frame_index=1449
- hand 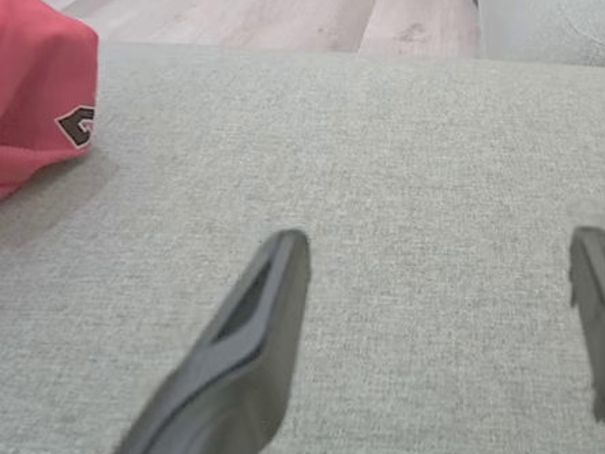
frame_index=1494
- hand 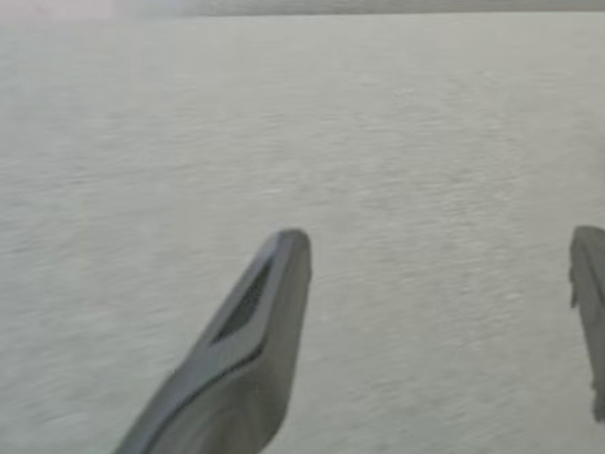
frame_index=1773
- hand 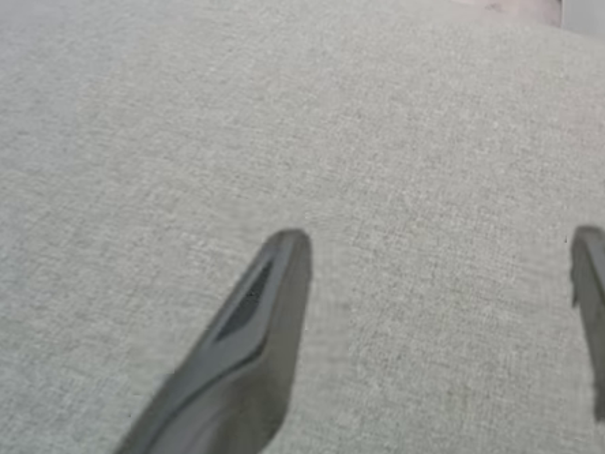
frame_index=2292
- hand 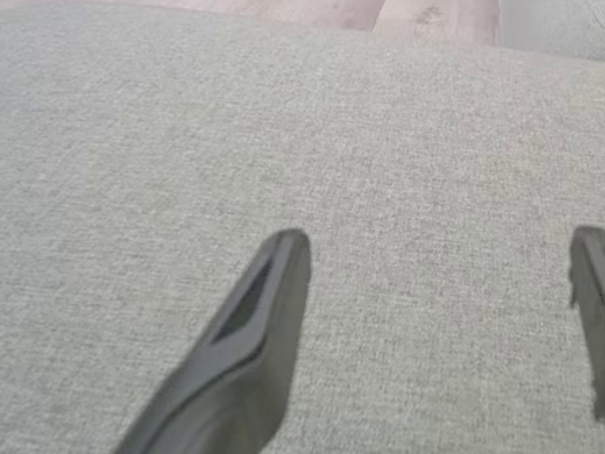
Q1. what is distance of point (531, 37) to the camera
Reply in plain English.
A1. Approximately 77.5 cm.

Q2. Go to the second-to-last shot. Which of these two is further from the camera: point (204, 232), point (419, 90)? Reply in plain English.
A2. Point (419, 90) sits farther back.

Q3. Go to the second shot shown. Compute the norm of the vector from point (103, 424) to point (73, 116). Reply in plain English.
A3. That's roughly 14.2 cm.

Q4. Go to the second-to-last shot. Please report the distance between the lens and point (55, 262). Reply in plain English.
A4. Depth: 21.4 cm.

